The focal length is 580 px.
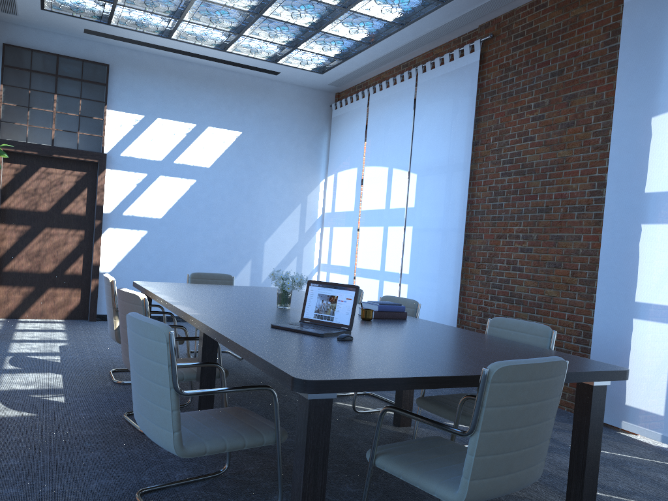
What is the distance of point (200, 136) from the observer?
8988 millimetres

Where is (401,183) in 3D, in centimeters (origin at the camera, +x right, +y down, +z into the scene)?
(91, -121, 779)

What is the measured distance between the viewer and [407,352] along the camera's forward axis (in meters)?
2.84

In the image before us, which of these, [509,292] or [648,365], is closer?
[648,365]

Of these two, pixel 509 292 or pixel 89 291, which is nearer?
pixel 509 292

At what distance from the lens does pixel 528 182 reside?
583cm

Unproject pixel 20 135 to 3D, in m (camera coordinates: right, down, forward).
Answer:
(-4.26, -1.88, 7.86)

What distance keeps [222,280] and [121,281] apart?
2629mm

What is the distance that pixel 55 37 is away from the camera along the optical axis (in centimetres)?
801

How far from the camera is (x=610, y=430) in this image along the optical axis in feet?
15.5

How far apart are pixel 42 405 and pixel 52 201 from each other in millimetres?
4818

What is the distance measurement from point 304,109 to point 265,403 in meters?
6.29

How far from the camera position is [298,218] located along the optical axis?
32.2 ft

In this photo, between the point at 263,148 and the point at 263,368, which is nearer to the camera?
the point at 263,368

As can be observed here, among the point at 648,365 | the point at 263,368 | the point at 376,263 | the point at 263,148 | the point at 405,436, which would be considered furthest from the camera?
the point at 263,148

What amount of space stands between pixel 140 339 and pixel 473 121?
5.07 metres

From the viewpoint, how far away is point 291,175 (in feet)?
31.8

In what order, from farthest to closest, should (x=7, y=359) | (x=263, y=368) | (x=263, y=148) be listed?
(x=263, y=148) > (x=7, y=359) > (x=263, y=368)

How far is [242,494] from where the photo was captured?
2968mm

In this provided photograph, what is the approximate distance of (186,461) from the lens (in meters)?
3.35

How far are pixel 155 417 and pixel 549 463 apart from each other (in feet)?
8.59

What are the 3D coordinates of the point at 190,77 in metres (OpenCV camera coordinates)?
(-2.20, -3.00, 8.86)

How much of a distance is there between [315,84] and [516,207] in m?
4.83
